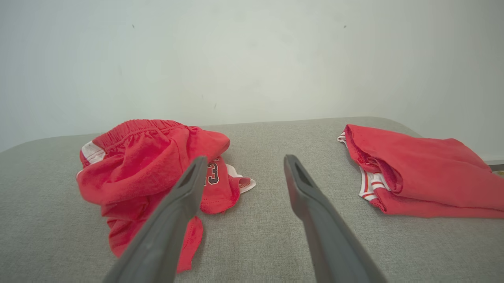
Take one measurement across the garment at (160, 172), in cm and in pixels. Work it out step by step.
Real size: about 15.8 cm
Edges: (91, 202), (229, 143)
Size in the image = sqrt((229 - 91)^2 + (202 - 143)^2) = 150 px
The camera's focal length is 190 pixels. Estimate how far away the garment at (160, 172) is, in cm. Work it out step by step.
Depth = focal length * real size / size in the image = 190 * 15.8 / 150 = 20.0 cm
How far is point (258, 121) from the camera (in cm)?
65.3
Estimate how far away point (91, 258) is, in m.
0.20
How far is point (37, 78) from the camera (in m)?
0.59
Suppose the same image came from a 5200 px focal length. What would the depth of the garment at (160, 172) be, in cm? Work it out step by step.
Depth = focal length * real size / size in the image = 5200 * 15.8 / 150 = 547.7 cm
